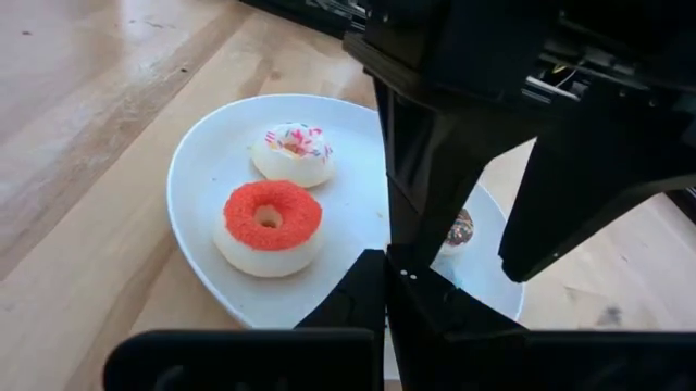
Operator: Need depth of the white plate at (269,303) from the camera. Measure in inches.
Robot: 5.5 inches
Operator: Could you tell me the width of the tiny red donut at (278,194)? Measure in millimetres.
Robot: 44 millimetres
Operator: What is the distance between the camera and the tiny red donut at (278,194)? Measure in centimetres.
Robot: 17.0 centimetres
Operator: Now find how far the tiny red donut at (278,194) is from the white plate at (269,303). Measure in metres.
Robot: 0.053 metres
